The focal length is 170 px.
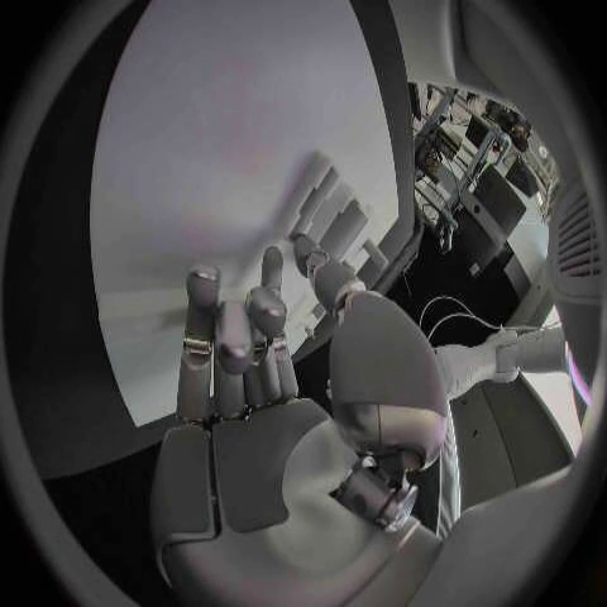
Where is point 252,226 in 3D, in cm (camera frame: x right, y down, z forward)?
(-2.9, -3.8, 10.0)

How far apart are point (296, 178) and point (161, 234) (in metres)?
0.080

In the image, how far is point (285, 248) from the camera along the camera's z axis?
0.440ft

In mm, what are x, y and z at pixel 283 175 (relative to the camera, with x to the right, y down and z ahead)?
(-9, -59, 88)

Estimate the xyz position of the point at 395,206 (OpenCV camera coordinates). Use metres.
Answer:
(0.155, -0.124, 0.233)

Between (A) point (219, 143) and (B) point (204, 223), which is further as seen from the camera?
(B) point (204, 223)

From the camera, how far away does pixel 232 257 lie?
0.106 meters

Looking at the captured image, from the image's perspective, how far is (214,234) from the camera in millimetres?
86

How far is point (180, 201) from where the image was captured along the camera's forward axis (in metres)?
0.061

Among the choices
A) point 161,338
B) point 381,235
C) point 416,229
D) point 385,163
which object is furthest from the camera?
point 416,229

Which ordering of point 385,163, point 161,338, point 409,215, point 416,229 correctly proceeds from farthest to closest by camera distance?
point 416,229 → point 409,215 → point 385,163 → point 161,338

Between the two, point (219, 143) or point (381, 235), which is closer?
point (219, 143)

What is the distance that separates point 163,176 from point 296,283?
5.86 inches

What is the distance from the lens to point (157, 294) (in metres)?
0.081

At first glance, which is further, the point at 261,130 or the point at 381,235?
the point at 381,235

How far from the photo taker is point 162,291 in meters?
0.083

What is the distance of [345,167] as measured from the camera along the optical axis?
4.41 inches

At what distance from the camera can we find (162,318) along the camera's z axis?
3.69 inches

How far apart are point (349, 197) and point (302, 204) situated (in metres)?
0.056

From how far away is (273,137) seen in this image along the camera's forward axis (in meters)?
0.069

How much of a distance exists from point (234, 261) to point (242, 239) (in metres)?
0.014

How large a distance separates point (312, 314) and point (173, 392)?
23.2 cm
